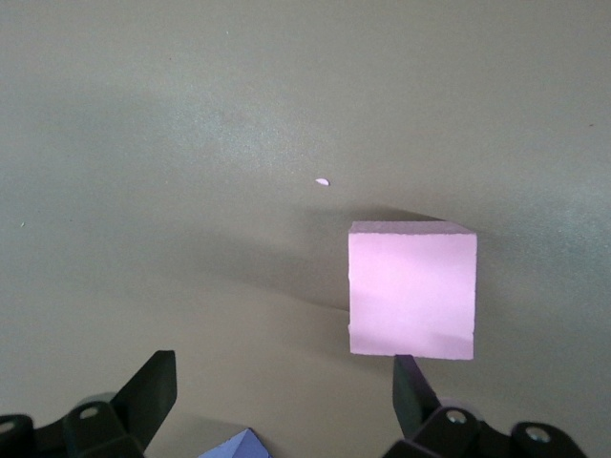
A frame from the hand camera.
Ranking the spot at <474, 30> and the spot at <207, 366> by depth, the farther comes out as the spot at <207, 366>.
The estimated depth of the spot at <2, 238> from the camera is 0.287 m.
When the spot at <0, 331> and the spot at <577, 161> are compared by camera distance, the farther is the spot at <0, 331>.
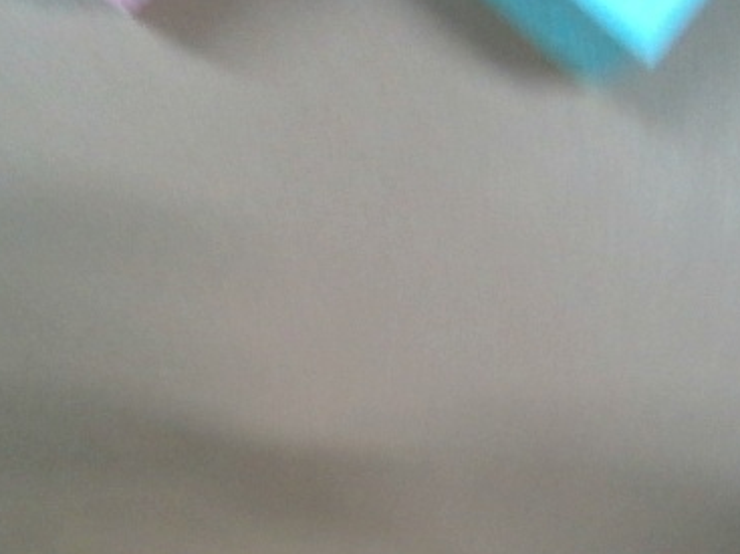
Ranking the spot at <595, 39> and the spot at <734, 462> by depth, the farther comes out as the spot at <734, 462>.
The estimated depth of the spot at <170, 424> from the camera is 0.263 m.
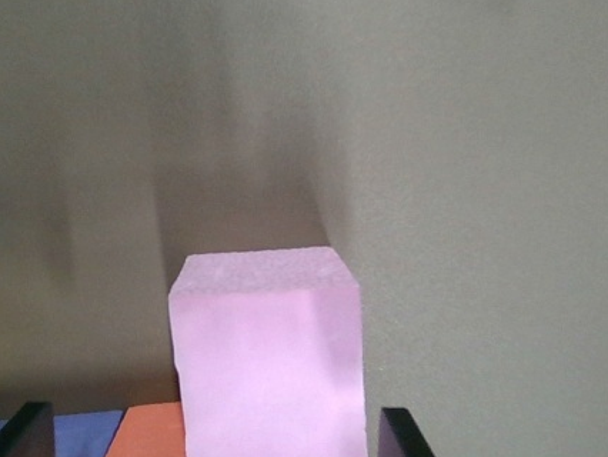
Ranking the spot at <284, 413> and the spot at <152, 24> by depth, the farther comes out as the spot at <152, 24>.
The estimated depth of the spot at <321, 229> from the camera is 0.226 m.
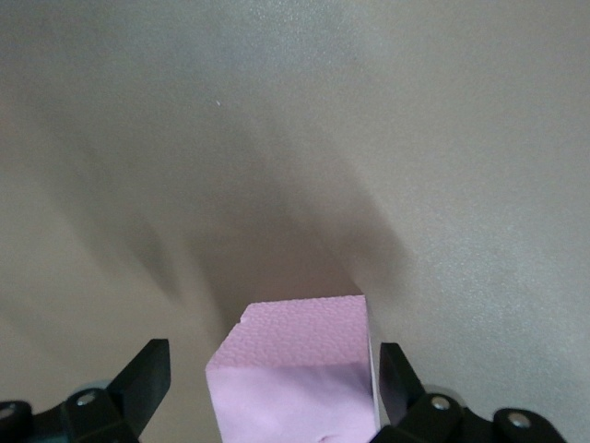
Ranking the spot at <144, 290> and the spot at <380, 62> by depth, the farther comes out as the spot at <144, 290>.
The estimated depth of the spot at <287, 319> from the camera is 0.162 m.
